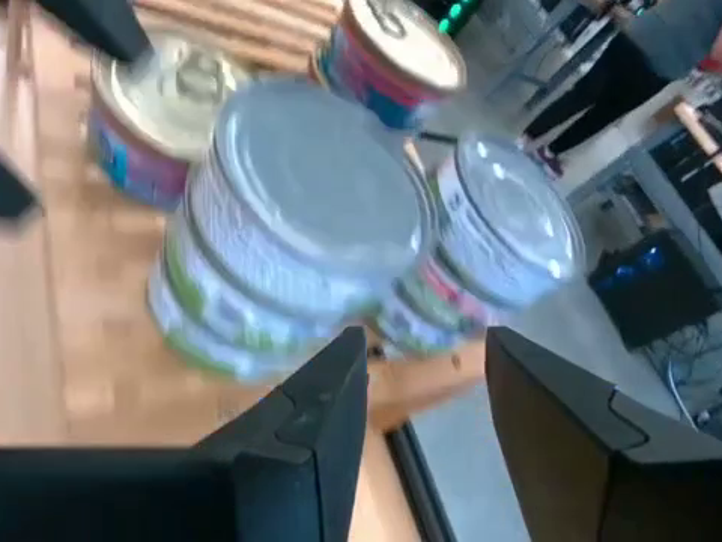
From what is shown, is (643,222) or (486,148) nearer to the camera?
(486,148)

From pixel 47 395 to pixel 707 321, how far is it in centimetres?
288.9

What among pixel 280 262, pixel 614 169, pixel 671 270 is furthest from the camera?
pixel 614 169

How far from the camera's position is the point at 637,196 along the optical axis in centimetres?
284.6

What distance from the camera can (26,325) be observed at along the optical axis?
33.6cm

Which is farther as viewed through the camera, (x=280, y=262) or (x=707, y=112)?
(x=707, y=112)

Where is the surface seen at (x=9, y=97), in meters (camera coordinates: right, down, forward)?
(-0.294, -0.146, 0.415)

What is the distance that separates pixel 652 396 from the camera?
92.91 inches

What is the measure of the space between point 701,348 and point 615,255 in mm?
688

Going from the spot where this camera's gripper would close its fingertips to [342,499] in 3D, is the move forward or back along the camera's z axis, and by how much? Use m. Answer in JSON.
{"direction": "back", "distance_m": 0.032}

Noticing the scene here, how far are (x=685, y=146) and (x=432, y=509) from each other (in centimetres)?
283.4

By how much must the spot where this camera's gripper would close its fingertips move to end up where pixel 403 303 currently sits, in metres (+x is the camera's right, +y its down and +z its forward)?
(0.008, -0.002, 0.141)

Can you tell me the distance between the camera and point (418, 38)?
30.3 centimetres

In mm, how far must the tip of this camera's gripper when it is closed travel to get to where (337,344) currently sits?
24

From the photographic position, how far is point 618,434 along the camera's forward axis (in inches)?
2.33

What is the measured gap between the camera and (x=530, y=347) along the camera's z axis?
3.52 inches

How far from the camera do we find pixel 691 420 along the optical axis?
239.0 cm

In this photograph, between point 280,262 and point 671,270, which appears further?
point 671,270

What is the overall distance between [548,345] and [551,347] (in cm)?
1.9

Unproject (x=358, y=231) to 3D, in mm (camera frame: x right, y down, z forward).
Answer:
(-1, -13, 162)

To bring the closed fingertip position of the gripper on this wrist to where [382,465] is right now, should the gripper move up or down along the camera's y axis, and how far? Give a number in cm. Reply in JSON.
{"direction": "down", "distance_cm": 15.2}

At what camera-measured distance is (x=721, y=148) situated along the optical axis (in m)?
2.352

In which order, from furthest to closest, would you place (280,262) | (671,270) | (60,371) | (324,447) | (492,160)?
(671,270) → (492,160) → (60,371) → (280,262) → (324,447)

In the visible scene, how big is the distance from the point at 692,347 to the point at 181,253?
10.084 ft

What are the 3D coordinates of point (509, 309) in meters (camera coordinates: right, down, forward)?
(0.071, 0.018, 0.230)

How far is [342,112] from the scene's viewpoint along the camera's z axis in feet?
0.630

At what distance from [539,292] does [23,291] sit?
342 mm
